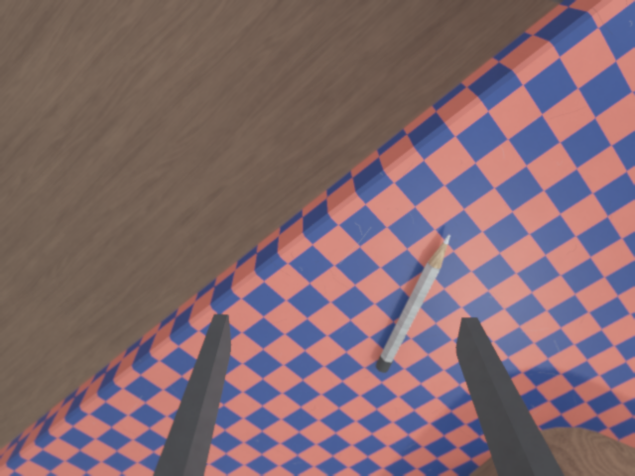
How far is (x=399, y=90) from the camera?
3.496 feet

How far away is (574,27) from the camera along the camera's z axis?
0.198 m

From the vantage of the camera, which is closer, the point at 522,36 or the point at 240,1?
the point at 522,36

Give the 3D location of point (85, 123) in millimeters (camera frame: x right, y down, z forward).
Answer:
(-514, -254, 1088)

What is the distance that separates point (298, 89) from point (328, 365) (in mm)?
866

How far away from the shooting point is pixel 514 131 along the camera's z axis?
22.0 cm

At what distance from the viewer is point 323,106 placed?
1.080m

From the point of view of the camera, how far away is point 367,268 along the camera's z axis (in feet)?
0.841

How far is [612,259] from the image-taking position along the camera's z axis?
25.7 centimetres

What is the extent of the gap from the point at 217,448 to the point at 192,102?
88.3cm

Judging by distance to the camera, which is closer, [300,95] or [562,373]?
[562,373]

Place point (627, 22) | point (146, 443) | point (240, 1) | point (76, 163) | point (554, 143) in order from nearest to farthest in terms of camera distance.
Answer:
1. point (627, 22)
2. point (554, 143)
3. point (146, 443)
4. point (240, 1)
5. point (76, 163)

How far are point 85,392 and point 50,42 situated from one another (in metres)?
0.933

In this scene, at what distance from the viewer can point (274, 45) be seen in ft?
3.320

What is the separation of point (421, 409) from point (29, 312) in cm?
136.0

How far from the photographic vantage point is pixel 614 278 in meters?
0.263

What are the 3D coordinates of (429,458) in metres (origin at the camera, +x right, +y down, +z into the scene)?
(0.077, 0.153, 0.340)
